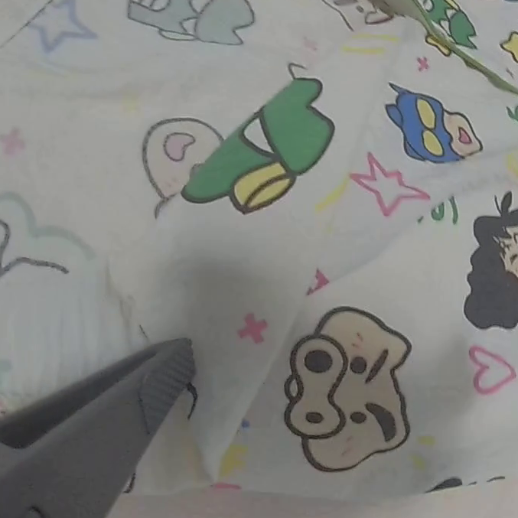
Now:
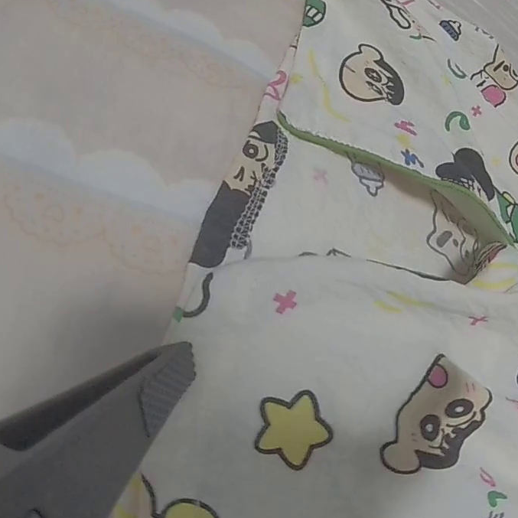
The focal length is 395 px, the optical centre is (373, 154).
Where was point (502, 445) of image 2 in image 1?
[343, 174]
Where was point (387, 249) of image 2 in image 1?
out of view
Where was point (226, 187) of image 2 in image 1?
out of view
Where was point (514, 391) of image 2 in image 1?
[384, 134]
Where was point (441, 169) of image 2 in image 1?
out of view
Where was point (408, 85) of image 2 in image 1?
out of view
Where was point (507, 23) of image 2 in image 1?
out of view
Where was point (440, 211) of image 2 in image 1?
out of view
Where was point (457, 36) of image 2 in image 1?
out of view
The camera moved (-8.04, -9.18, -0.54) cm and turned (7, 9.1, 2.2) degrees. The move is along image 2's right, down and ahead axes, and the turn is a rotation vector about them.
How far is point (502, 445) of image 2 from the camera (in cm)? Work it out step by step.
Match in image 1: (343, 174)
Lens distortion: too large to triangulate
Depth by eye ≈ 13.0 cm
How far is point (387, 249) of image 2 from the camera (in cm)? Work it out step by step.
Match in image 1: out of view, so can't triangulate
Depth by eye ≈ 16.5 cm
